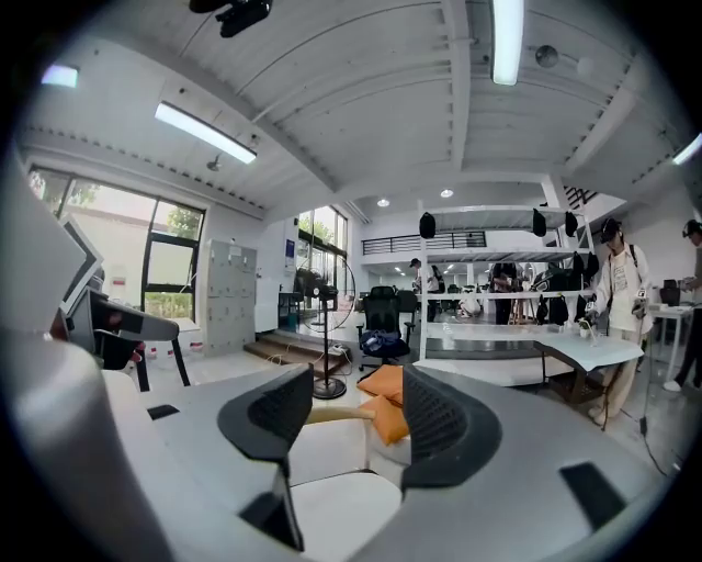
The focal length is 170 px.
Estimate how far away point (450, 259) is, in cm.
192.5
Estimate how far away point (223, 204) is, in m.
2.66
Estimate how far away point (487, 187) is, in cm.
487.8
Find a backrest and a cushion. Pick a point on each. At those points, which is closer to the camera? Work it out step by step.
Backrest: pixel (381, 308), depth ≈ 226.8 cm
Cushion: pixel (391, 426), depth ≈ 77.8 cm
Comparison: 77.8 < 226.8
Closer: cushion
